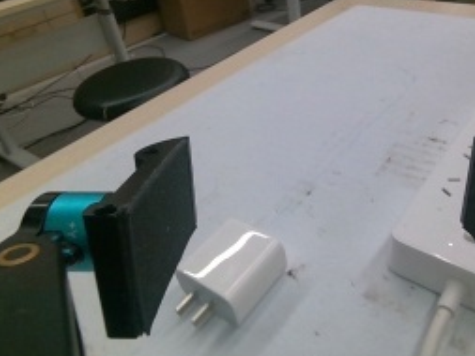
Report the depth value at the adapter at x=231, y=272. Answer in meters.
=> 0.228 meters from the camera.
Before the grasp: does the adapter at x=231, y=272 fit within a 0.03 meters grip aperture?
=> no
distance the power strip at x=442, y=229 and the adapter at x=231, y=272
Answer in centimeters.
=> 12.2 centimeters or so.
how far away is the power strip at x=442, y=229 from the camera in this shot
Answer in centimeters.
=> Roughly 23.4 centimeters.
